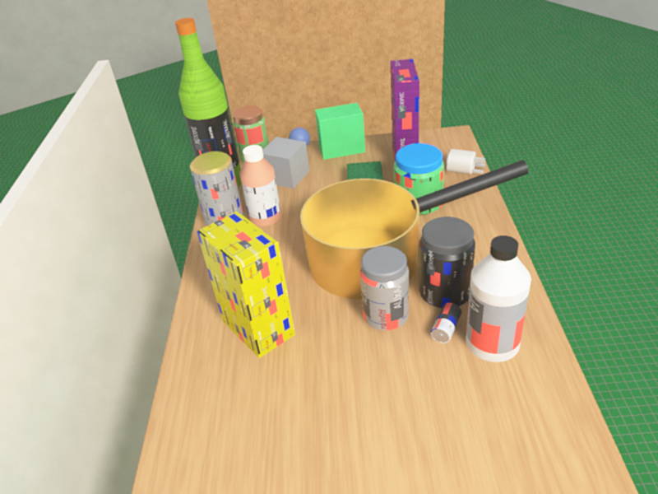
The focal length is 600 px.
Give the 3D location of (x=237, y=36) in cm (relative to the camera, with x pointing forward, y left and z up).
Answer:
(143.3, 22.0, 50.3)

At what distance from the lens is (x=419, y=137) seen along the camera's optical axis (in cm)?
119.2

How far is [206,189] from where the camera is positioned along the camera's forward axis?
94.9 cm

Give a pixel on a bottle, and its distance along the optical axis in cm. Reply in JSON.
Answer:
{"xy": [204, 100], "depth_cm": 98.7}

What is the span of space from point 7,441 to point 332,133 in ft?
2.38

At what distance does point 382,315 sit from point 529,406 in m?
0.21

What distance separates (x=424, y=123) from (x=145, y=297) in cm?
85.6

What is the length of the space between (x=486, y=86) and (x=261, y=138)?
1.94 m

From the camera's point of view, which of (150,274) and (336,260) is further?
(150,274)

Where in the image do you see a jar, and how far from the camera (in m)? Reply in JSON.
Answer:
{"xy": [385, 287], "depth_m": 0.747}

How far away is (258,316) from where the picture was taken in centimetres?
74.6

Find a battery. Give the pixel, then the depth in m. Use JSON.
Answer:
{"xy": [446, 323], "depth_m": 0.769}

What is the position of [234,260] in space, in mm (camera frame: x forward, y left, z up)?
(690, 109, -16)

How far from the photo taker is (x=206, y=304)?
0.87 meters

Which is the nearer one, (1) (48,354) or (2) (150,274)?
(1) (48,354)

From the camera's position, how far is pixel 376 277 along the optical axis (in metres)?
0.74

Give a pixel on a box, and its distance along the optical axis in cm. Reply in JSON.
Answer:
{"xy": [247, 281], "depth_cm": 70.7}

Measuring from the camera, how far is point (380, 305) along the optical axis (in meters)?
0.77

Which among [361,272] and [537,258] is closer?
[361,272]

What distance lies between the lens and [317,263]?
84.7cm

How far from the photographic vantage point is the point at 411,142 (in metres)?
1.06
